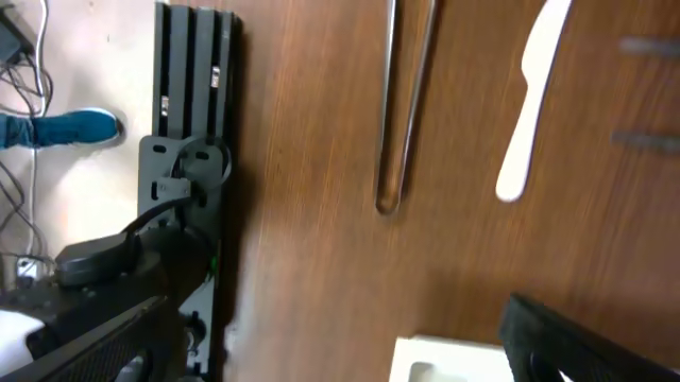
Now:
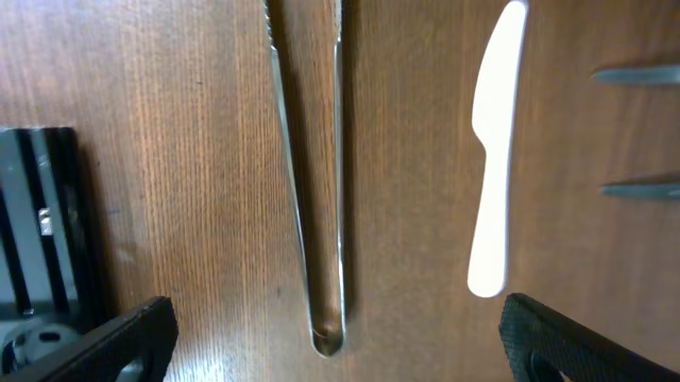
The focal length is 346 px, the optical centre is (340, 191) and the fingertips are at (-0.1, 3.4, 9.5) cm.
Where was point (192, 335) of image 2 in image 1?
[285, 189]
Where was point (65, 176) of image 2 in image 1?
[233, 50]
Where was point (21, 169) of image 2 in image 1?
[211, 36]
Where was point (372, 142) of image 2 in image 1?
[446, 62]
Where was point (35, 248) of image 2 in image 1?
[204, 94]
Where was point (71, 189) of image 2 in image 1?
[233, 61]
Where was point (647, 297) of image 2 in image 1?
[634, 227]
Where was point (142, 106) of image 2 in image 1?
[291, 10]
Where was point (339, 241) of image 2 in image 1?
[408, 135]
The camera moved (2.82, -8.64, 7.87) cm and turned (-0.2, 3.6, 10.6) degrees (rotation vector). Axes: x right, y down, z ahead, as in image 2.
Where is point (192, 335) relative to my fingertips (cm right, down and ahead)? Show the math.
In image 1: (285, 189)
Lens distortion: small
Without the rotation = (285, 189) rotated by (0.2, -3.6, -10.6) degrees = (263, 200)
Shift in y = 200 - 335 = -135 px
Pixels from centre = 200 - 191 = 9 px
Depth = (focal length * move down - pixels from centre * move ahead) / shift = (346 * (-8.64) - 9 * 7.87) / (-135) = (-2989.44 - 70.83) / (-135) = -3060.27 / (-135) = 22.7 cm
Right of the camera: about -9.8 cm
Down from the camera: about 9.6 cm
Offset = (right, down, depth) - fingertips = (-9.8, 9.6, 22.7) - (-0.1, 3.4, 9.5) = (-9.7, 6.2, 13.2) cm
If I closed now, would that point be between the fingertips? no
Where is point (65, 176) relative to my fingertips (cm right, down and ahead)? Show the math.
In image 1: (233, 50)
Lens distortion: small
Without the rotation = (233, 50) rotated by (0.2, -3.6, -10.6) degrees = (184, 70)
Shift in x = 184 - 65 = 119 px
Pixels from centre = 184 - 340 = -156 px
Depth = (focal length * move right - pixels from centre * move ahead) / shift = (346 * 2.82 - (-156) * 7.87) / 119 = (975.72 - (-1227.72)) / 119 = 2203.44 / 119 = 18.5 cm
Right of the camera: about -14.9 cm
Down from the camera: about -0.8 cm
Offset = (right, down, depth) - fingertips = (-14.9, -0.8, 18.5) - (-0.1, 3.4, 9.5) = (-14.8, -4.2, 9.0) cm
If I closed now, would that point be between the fingertips? no
